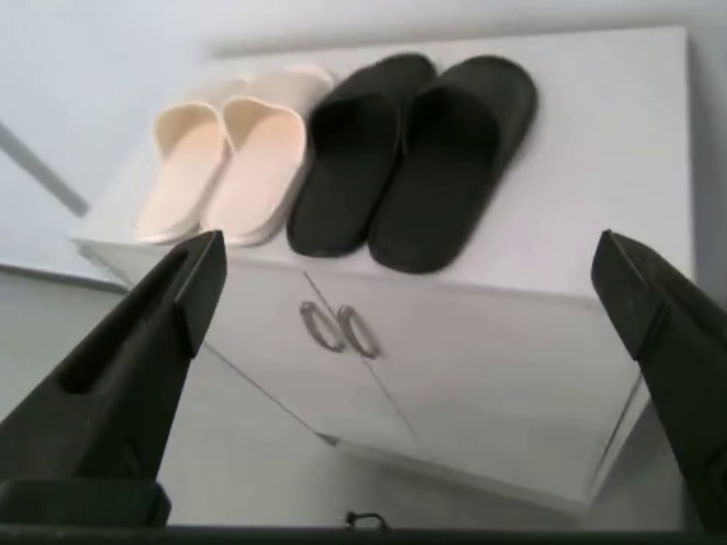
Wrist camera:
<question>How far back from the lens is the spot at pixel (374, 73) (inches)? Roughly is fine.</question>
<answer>20 in</answer>
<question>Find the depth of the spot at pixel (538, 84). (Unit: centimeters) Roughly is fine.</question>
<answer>47 cm</answer>
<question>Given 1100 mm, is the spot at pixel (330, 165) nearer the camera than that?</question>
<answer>yes</answer>
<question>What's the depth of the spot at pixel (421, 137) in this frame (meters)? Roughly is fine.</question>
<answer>0.46 m</answer>
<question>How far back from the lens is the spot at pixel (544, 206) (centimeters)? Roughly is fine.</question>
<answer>41 cm</answer>
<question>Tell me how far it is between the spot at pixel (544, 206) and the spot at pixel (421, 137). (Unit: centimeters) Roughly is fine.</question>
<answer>13 cm</answer>
